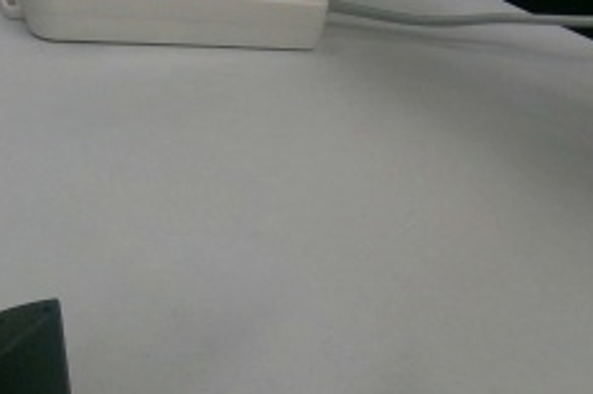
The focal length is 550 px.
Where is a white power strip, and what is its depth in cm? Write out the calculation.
Position in the image: (217, 11)
Edges: (6, 12), (324, 12)
Apparent size = 324 - 6 = 318 px
Physical size ~ 17.1 cm
Depth = focal length * physical size / apparent size = 550 * 17.1 / 318 = 29.6 cm
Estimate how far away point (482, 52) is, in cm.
40.6
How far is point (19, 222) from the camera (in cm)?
18.8
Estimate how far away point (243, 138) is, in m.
0.255
